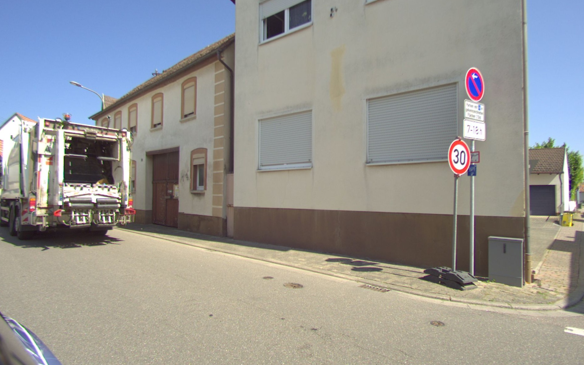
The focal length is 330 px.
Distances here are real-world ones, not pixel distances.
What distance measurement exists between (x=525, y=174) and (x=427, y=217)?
183cm

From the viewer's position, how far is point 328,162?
8.18 m

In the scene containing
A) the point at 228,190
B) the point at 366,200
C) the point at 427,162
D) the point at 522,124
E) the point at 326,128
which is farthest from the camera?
the point at 228,190

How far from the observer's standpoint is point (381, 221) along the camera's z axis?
7.33m

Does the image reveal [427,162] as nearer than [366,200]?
Yes

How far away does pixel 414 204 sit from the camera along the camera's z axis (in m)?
6.85

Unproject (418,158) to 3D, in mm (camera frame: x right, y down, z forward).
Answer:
(2676, -487, 6883)

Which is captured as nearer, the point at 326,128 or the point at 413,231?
the point at 413,231

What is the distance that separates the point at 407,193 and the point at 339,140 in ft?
6.83

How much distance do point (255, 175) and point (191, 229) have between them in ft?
13.4

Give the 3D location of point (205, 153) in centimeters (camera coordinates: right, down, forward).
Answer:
(-309, -101, 1159)

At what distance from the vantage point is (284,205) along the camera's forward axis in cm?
900

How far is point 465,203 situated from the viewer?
626cm

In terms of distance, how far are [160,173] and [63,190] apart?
6.77 metres

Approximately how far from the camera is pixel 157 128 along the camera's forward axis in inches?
580

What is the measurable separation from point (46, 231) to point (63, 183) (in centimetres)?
229

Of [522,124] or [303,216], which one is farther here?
[303,216]

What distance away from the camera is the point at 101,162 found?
1039 centimetres

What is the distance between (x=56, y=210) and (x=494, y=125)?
393 inches

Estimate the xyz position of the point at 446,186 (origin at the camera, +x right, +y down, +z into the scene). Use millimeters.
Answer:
(3072, 76, 6492)

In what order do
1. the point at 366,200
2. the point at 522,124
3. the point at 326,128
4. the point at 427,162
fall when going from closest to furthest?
the point at 522,124 → the point at 427,162 → the point at 366,200 → the point at 326,128

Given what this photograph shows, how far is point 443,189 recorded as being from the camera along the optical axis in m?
6.52

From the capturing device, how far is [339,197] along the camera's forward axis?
7965 mm
